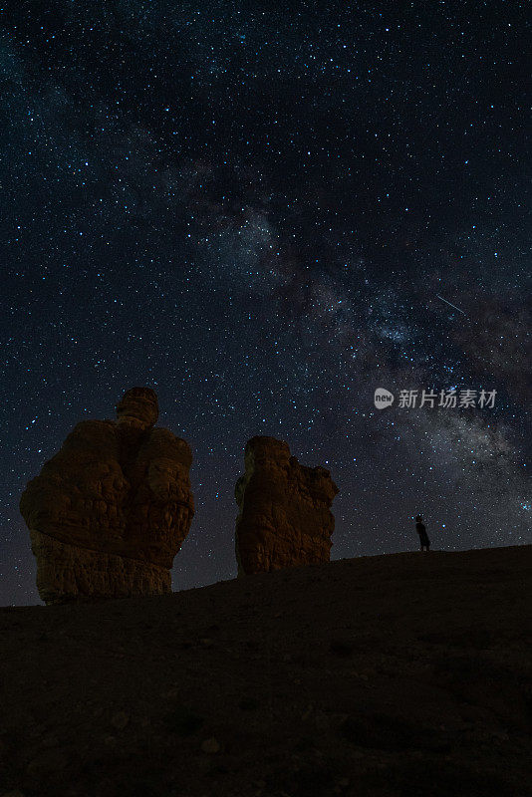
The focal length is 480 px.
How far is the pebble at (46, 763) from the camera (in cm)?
425.8
